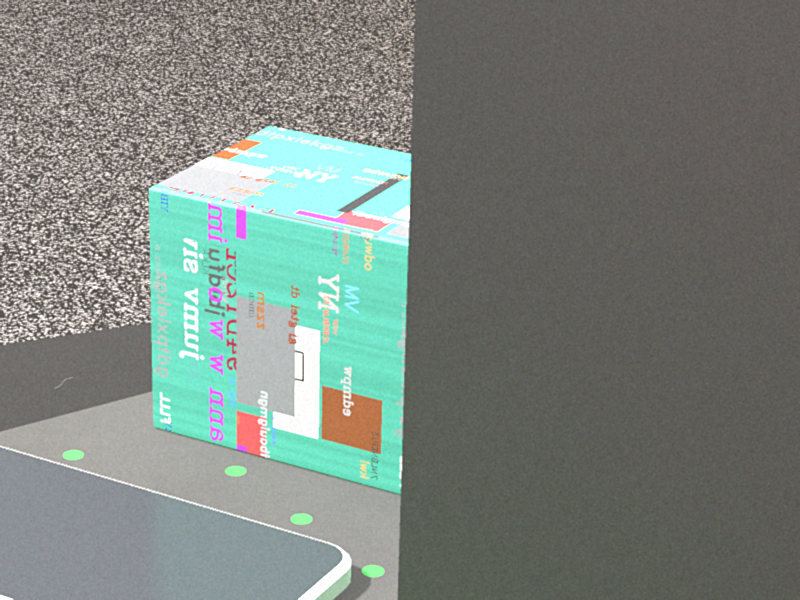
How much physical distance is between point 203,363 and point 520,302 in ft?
0.94

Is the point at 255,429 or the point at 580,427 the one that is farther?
the point at 255,429

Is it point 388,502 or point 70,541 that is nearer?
point 70,541

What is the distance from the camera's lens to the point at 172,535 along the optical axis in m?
0.58

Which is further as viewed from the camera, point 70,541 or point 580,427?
point 70,541

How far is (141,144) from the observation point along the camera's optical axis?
3155 millimetres

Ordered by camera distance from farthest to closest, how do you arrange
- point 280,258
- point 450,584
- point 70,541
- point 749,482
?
point 280,258 → point 70,541 → point 450,584 → point 749,482

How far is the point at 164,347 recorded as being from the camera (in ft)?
2.11

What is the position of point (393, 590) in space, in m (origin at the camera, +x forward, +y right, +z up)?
(0.572, -0.002, -0.076)

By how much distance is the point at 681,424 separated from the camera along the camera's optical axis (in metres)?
0.33

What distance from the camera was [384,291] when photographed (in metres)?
0.60

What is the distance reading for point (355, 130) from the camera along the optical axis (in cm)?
323.9

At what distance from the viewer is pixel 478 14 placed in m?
0.36

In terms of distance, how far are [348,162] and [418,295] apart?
0.26 meters

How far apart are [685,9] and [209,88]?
10.272ft

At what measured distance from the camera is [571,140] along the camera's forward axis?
13.42 inches

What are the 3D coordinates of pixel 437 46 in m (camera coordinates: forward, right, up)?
(0.369, 0.006, 0.043)

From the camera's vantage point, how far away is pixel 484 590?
38.9 centimetres

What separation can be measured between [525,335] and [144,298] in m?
2.29

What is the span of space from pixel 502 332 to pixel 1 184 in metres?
2.68

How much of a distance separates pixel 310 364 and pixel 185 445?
53mm

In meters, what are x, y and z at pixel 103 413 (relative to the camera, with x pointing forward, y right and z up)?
(0.665, -0.090, -0.035)

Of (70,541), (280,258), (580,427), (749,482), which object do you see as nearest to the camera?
(749,482)
